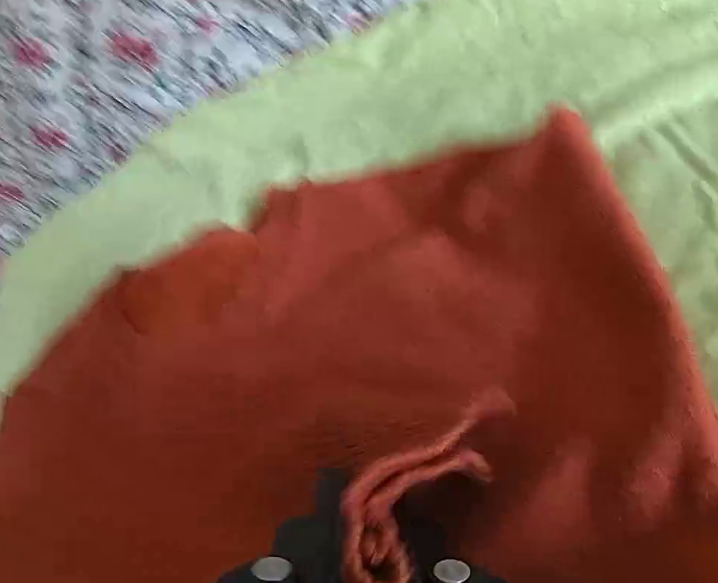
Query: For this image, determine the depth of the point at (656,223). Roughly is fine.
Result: approximately 15 cm
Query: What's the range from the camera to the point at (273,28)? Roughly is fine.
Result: approximately 36 cm
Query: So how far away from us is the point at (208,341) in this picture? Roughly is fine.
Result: approximately 24 cm
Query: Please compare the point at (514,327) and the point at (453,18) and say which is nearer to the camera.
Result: the point at (514,327)
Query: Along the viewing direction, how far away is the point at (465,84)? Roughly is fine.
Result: approximately 26 cm
